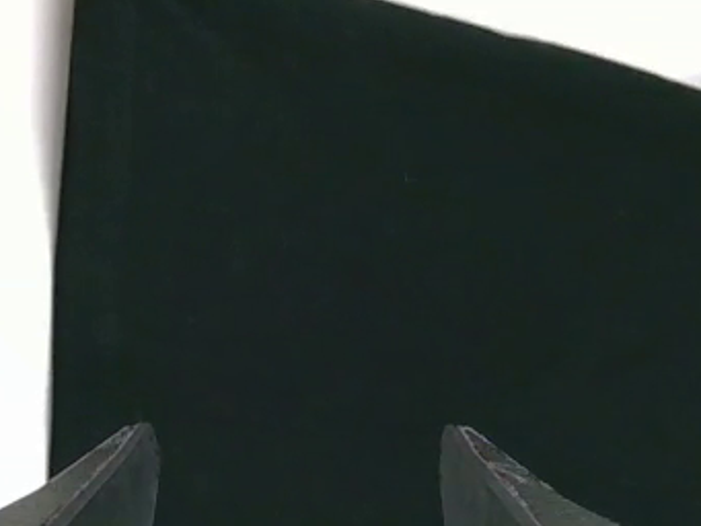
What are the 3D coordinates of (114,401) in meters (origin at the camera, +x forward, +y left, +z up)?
(0.310, 0.093, -0.055)

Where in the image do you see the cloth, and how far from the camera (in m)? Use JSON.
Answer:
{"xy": [424, 255], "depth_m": 0.375}

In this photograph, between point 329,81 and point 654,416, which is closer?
point 329,81

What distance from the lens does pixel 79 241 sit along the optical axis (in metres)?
0.311

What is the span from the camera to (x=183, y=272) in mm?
327

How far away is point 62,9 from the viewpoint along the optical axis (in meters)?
0.320

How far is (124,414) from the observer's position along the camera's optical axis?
31.1cm

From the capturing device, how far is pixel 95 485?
0.106m

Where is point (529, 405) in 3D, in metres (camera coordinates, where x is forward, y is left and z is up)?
(0.392, -0.086, -0.070)

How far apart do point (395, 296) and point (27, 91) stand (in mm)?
175

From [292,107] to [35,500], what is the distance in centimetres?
27.1

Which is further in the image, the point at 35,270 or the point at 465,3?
the point at 465,3

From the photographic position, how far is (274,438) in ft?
1.103

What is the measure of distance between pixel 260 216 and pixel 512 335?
137 millimetres

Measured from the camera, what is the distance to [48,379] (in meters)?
0.302

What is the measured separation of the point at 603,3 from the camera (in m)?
0.437

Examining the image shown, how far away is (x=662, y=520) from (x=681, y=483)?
2.3 centimetres

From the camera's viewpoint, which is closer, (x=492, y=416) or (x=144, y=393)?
(x=144, y=393)
